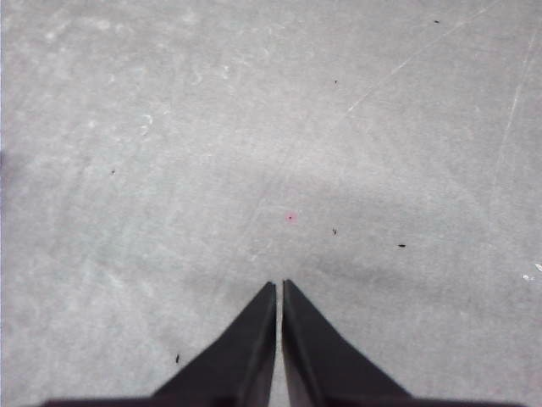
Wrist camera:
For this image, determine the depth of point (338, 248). 11.8 inches.
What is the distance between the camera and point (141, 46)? 15.2 inches.
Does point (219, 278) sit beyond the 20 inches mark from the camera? No.
